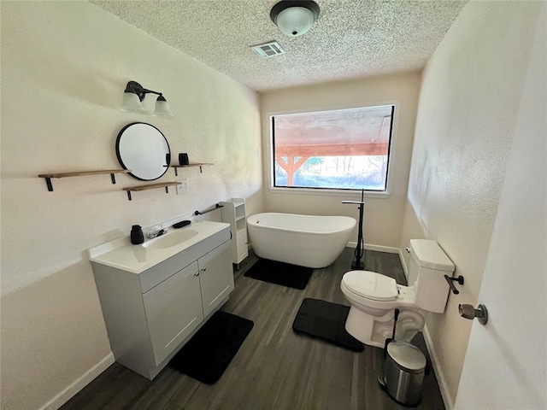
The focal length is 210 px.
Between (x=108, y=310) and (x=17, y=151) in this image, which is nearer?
(x=17, y=151)

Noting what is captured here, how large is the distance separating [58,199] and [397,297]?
93.1 inches

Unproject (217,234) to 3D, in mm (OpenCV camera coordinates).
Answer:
(-525, 277, 2012)

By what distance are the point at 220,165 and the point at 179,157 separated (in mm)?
693

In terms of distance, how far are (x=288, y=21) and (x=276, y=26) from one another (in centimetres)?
24

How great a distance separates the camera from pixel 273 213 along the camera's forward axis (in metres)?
3.67

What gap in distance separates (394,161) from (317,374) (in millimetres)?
2800

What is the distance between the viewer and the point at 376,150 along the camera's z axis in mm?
3262

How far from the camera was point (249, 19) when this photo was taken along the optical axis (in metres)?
1.61

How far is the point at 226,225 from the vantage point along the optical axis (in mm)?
2166

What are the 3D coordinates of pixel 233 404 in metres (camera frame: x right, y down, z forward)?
(-0.25, 1.27, 1.36)

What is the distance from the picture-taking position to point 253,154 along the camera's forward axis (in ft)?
11.5

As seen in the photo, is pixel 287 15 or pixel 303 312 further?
pixel 303 312

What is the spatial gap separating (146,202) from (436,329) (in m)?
2.51

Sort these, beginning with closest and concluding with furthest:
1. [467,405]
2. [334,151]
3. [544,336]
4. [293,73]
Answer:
[544,336] < [467,405] < [293,73] < [334,151]

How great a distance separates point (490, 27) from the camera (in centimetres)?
111

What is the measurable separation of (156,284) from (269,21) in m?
2.10

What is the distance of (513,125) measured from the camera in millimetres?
873

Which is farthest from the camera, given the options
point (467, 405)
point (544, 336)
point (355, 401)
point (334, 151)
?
point (334, 151)

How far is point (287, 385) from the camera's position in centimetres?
147

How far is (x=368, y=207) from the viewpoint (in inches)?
131

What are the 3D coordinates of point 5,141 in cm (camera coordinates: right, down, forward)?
(-138, -33, 111)

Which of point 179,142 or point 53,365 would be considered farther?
point 179,142
